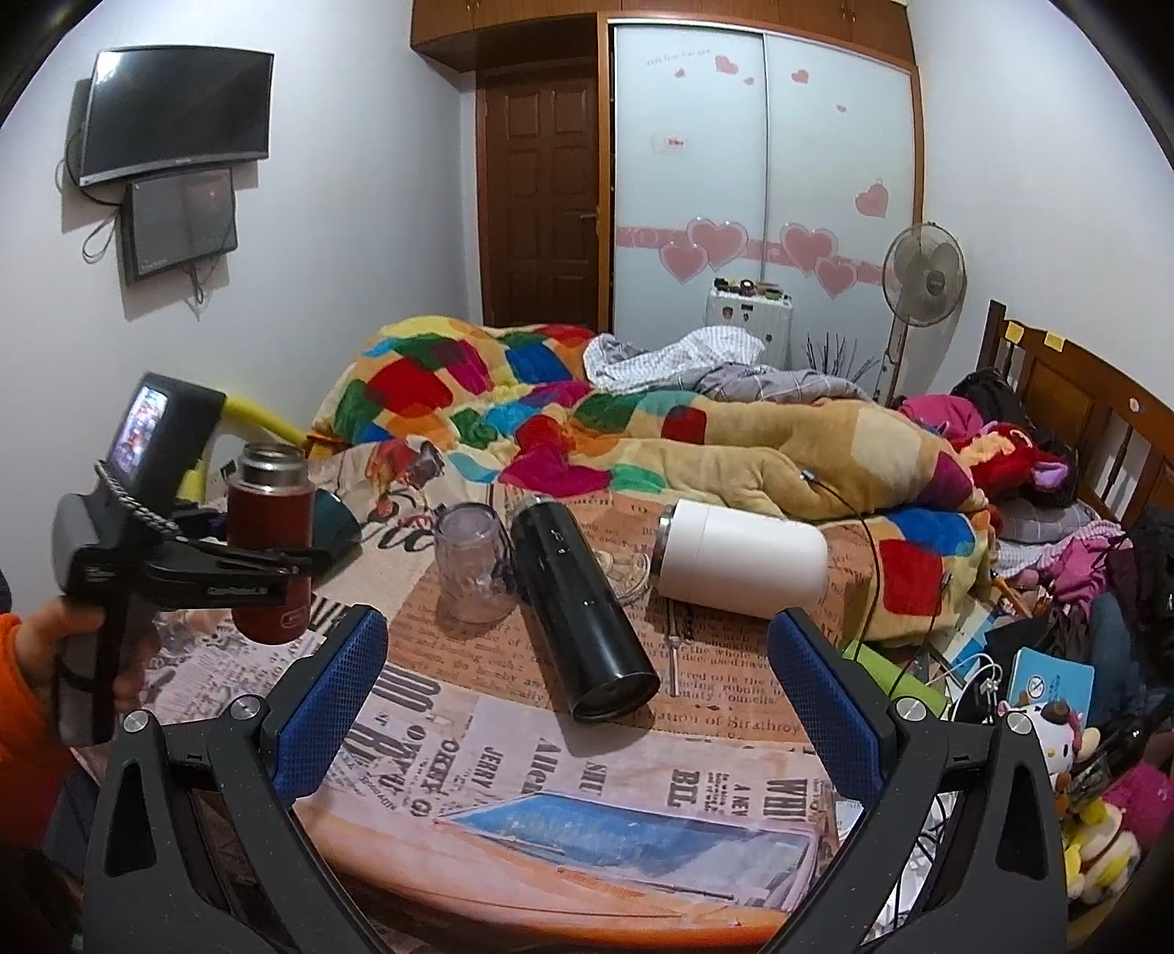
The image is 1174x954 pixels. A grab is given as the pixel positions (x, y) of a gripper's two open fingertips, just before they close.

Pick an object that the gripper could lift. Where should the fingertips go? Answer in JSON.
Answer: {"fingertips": [[520, 612], [616, 585]]}

